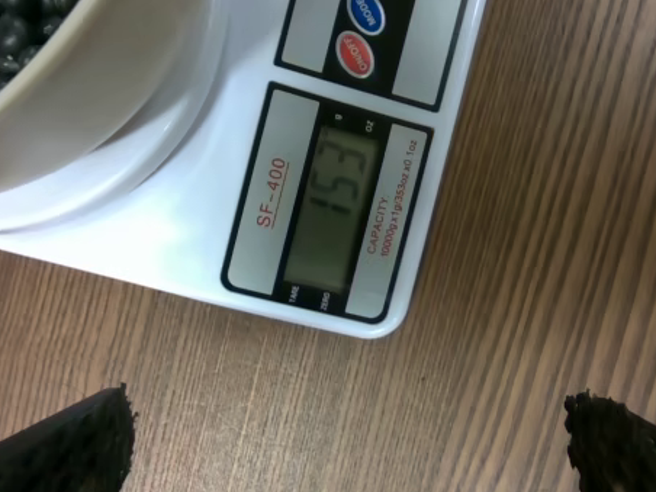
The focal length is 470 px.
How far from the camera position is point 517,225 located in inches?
6.61

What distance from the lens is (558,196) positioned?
166 millimetres

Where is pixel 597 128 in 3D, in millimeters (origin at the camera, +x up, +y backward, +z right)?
(43, -165, 98)

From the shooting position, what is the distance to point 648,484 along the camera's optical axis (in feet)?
0.232

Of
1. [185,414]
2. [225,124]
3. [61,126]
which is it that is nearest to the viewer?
[61,126]

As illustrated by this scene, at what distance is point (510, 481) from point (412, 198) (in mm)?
113

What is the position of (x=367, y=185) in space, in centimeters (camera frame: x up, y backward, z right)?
(2.0, -15.4, 1.3)

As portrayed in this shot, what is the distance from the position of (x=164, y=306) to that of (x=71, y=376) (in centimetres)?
4.4

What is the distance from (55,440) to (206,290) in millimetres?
80

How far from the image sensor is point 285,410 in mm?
176

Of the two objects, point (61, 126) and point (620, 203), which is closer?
point (61, 126)

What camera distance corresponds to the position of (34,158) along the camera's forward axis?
9.1 centimetres

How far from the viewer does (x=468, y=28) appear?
0.499 feet

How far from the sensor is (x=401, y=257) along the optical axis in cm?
15.5

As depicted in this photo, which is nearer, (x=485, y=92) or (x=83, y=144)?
(x=83, y=144)

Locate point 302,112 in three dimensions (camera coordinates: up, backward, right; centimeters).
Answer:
(4.3, -15.2, -0.8)

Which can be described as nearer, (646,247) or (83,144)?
(83,144)

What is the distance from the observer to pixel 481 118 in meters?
0.168

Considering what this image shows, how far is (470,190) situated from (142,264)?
0.115 metres

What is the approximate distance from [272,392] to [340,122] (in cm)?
10.0

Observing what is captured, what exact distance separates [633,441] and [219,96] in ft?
0.459

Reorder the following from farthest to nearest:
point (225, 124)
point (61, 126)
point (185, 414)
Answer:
point (185, 414) → point (225, 124) → point (61, 126)

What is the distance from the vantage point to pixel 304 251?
154 millimetres
